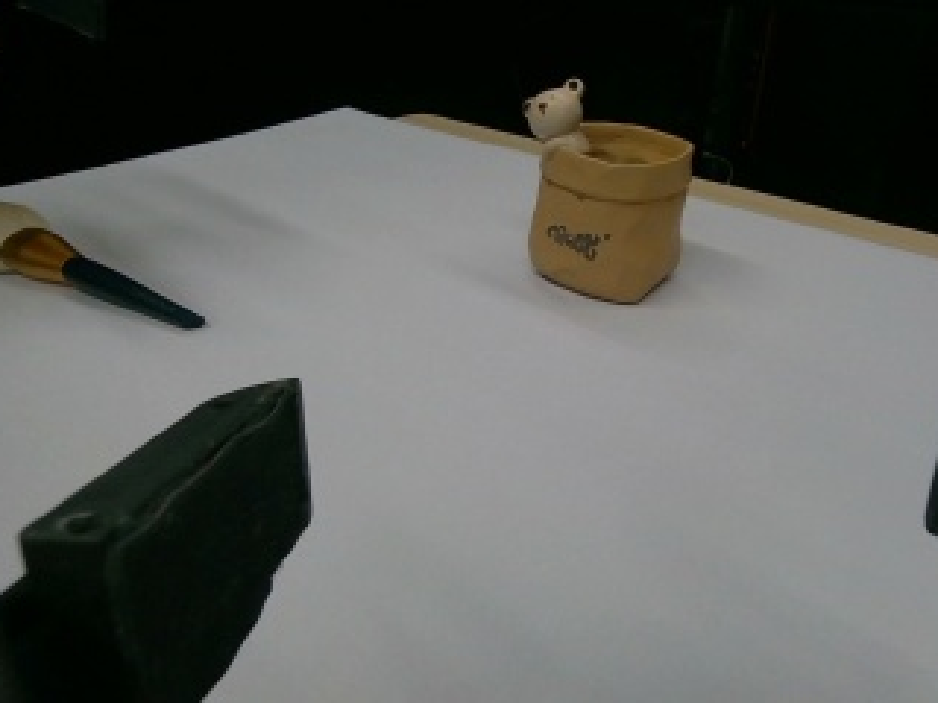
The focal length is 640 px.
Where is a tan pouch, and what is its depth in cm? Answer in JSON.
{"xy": [602, 232], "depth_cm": 32.4}
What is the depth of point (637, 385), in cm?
28.5
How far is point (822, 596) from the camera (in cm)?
19.5
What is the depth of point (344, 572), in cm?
20.4
